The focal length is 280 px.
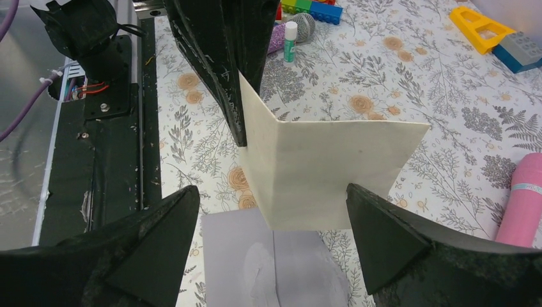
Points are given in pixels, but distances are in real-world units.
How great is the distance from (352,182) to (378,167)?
0.61 inches

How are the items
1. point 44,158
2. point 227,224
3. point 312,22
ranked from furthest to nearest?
point 312,22 > point 44,158 > point 227,224

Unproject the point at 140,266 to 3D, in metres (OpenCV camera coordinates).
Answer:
(-0.041, 0.034, 0.085)

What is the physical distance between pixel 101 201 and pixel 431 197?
458mm

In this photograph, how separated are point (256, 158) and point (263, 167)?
0.011m

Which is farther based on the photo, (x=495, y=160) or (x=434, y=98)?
(x=434, y=98)

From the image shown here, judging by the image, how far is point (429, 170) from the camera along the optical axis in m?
0.408

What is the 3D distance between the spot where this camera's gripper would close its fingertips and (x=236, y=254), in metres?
0.227

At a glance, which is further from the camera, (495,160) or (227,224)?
(495,160)

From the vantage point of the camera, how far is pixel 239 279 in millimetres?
331

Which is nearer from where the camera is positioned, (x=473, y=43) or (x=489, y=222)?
(x=489, y=222)

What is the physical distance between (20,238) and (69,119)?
0.188m

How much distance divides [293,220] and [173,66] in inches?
17.44

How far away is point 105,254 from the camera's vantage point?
6.8cm

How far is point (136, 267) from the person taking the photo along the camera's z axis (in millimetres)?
83

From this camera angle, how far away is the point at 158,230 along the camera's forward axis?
9.8cm

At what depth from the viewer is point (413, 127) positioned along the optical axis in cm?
12.1

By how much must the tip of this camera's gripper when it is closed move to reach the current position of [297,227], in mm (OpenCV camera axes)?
(16, 26, 24)

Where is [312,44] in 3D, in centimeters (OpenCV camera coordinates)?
(7.7, -22.1, 54.3)

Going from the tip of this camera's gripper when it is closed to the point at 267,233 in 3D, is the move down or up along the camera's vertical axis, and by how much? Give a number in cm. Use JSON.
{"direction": "down", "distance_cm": 8.1}

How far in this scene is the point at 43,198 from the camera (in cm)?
37.4

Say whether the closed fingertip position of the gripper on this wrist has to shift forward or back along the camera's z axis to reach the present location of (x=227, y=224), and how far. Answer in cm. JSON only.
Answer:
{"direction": "forward", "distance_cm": 21.5}

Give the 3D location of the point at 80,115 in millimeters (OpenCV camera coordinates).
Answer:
(-314, -67, 445)

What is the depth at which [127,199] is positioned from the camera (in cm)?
37.8

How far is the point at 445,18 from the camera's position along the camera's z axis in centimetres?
59.1

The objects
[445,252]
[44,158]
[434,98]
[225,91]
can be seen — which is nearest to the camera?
[445,252]

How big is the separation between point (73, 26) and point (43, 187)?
0.225 m
